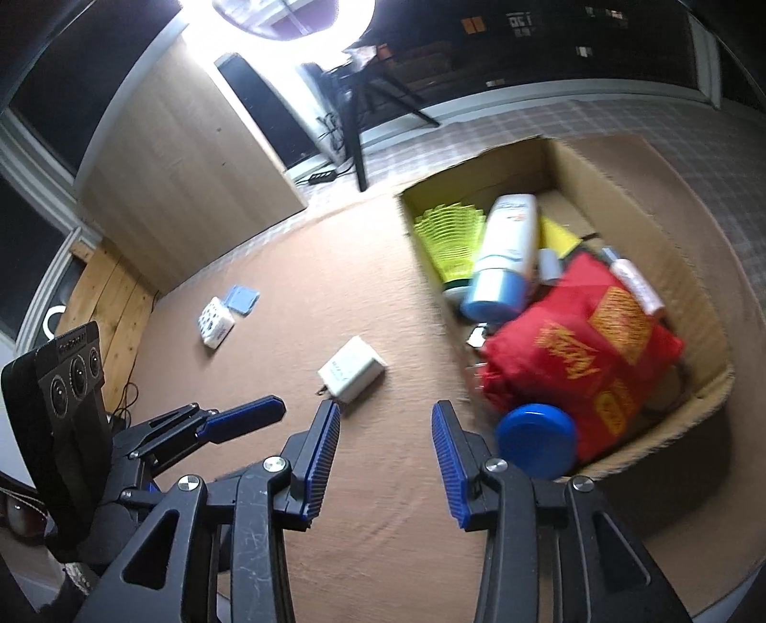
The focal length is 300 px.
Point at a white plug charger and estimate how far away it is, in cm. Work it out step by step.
Location: (354, 366)
Opposite edges: (329, 391), (373, 349)
Apparent size = sqrt((373 - 329)^2 + (391 - 349)^2) = 61 px
Physical size: about 5.1 cm
Distance = focal length * physical size / apparent size = 300 * 5.1 / 61 = 25.1 cm
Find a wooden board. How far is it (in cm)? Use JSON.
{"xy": [185, 180], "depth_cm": 40.3}
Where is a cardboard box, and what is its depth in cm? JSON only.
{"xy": [589, 202], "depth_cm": 19.6}
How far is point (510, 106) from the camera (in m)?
0.36
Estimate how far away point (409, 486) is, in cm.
19.7
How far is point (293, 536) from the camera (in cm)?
21.4
